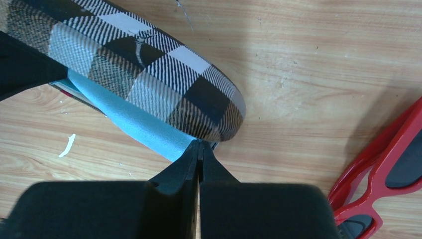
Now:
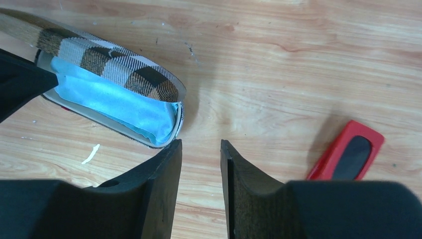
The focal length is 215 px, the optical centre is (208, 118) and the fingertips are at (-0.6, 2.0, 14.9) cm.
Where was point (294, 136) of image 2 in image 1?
[329, 119]
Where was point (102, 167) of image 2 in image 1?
[82, 160]
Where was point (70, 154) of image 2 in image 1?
[44, 146]
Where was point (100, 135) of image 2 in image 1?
[74, 123]
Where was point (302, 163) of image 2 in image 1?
[338, 154]
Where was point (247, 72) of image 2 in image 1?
[261, 28]
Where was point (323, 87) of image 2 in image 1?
[380, 45]
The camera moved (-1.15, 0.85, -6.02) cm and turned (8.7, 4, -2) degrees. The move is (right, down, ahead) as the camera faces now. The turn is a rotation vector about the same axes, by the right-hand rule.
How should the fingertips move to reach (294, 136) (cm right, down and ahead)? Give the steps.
Match in image 1: (329, 119)
Lens distortion: small
With the camera's turn undone = (329, 119) rotated by (-8.7, -4, 2) degrees = (311, 155)
Shift in y = 155 - 136 = 19 px
Pixels from centre = 155 - 118 = 37 px
Depth = (focal length * move down - pixels from centre * move ahead) / shift = (215 * 0.85 - 37 * (-6.02)) / 19 = (182.75 - (-222.74)) / 19 = 405.49 / 19 = 21.3 cm
Right of the camera = (x - centre x) * depth / focal length = (294 - 208) * 21.3 / 215 = 8.5 cm
Down from the camera = (y - centre y) * depth / focal length = (136 - 118) * 21.3 / 215 = 1.8 cm
Offset = (right, down, depth) - fingertips = (8.5, 1.8, 21.3) - (-0.6, 2.0, 14.9) = (9.1, -0.2, 6.4) cm
If I closed now, would that point be between the fingertips? no
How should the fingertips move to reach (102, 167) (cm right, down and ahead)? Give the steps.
Match in image 1: (82, 160)
Lens distortion: small
With the camera's turn undone = (82, 160) rotated by (-8.7, -4, 2) degrees = (53, 193)
Shift in x = 53 - 102 = -49 px
Pixels from centre = 53 - 208 = -155 px
Depth = (focal length * move right - pixels from centre * move ahead) / shift = (215 * (-1.15) - (-155) * (-6.02)) / (-49) = (-247.25 - 933.1) / (-49) = -1180.35 / (-49) = 24.1 cm
Right of the camera: about -12.1 cm
Down from the camera: about 5.6 cm
Offset = (right, down, depth) - fingertips = (-12.1, 5.6, 24.1) - (-0.6, 2.0, 14.9) = (-11.5, 3.6, 9.2) cm
If I closed now, would that point be between the fingertips? no
